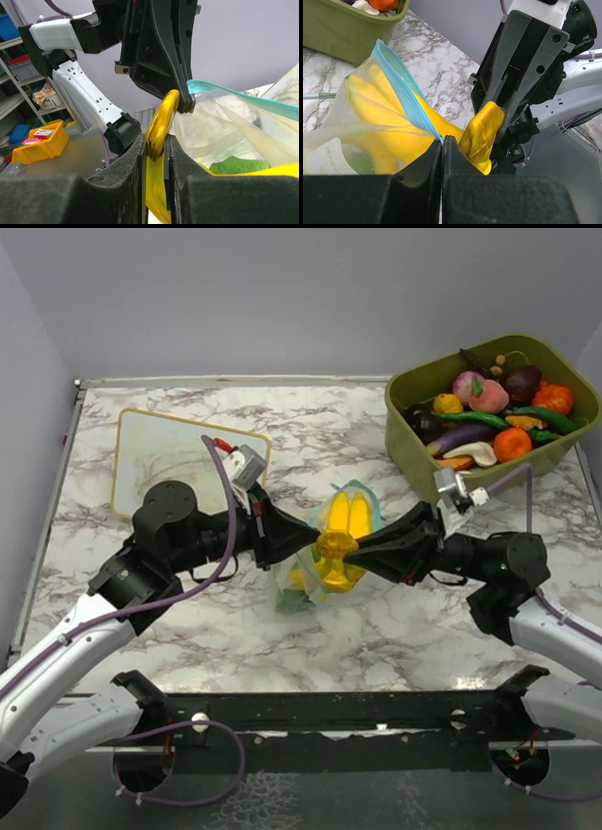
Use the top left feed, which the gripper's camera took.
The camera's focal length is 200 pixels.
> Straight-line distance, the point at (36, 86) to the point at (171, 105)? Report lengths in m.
Straight line: 2.598m.
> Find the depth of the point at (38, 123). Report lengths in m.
Somewhere near 2.608m.
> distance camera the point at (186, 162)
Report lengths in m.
Somewhere near 0.090m.
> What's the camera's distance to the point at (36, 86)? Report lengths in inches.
That's 93.8in.
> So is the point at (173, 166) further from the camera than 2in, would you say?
Yes.
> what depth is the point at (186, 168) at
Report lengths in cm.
Estimated at 8.4cm.
